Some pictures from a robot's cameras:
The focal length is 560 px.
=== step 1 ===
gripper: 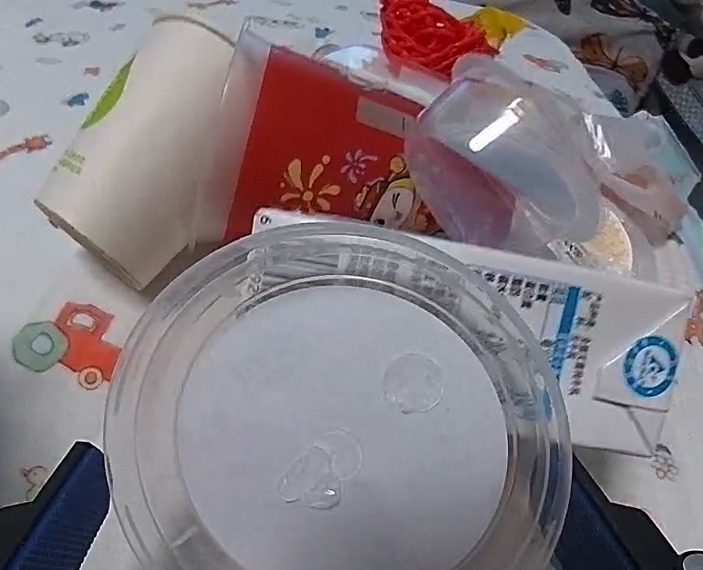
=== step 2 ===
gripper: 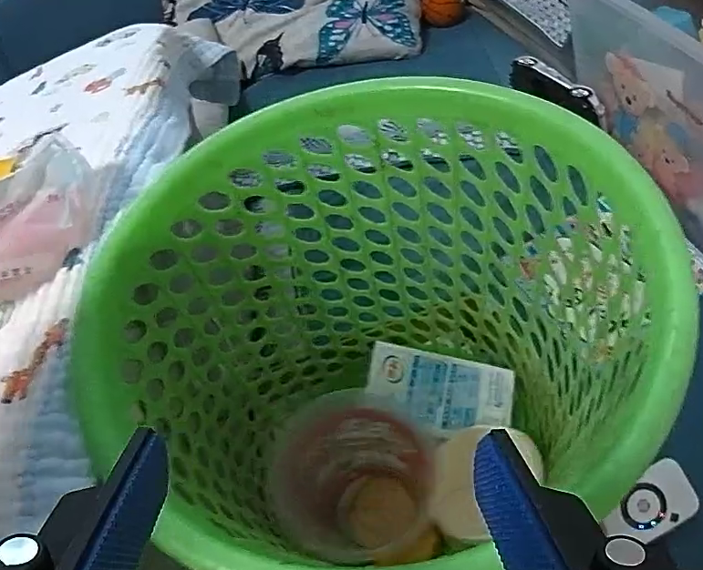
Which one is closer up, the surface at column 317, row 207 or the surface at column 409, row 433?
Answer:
The surface at column 409, row 433, I think.
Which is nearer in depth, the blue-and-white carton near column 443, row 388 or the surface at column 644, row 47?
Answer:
The blue-and-white carton near column 443, row 388, I think.
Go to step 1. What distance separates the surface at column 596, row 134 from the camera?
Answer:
Looks like 23.7 cm.
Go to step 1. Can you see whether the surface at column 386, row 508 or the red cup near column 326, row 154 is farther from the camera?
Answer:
Looks like the red cup near column 326, row 154.
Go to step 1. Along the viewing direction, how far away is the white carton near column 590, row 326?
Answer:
12.1 cm from the camera.
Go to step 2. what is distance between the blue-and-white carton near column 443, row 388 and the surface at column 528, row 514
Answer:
Just about 30.7 cm.
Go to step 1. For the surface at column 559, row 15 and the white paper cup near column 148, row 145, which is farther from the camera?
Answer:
The surface at column 559, row 15, I'd say.
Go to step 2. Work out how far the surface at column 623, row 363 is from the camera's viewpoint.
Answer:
23.0 cm from the camera.
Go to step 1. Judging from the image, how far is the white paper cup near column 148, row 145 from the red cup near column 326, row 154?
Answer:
I get 5.8 cm.
